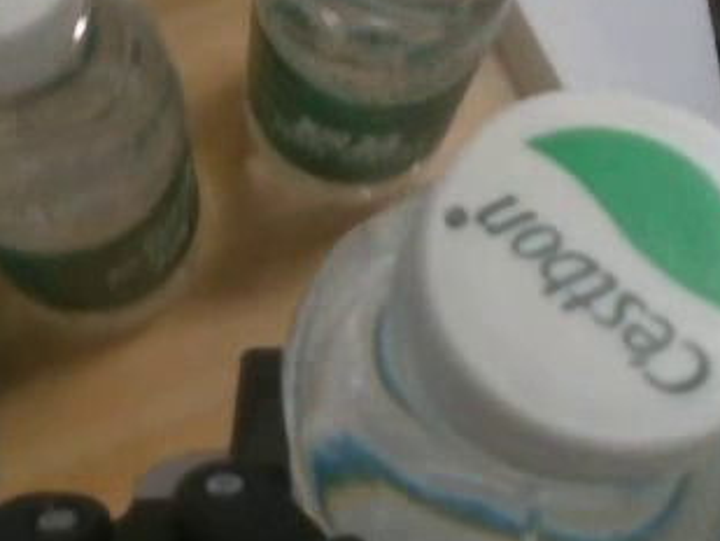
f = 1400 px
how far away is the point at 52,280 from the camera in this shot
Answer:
approx. 0.345 metres
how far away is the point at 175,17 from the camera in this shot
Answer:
approx. 0.440 metres
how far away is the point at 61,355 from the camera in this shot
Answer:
approx. 0.408 metres
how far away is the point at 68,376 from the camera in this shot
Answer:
approx. 0.407 metres
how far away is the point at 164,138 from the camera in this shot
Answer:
approx. 0.305 metres
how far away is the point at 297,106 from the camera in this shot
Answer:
approx. 0.353 metres
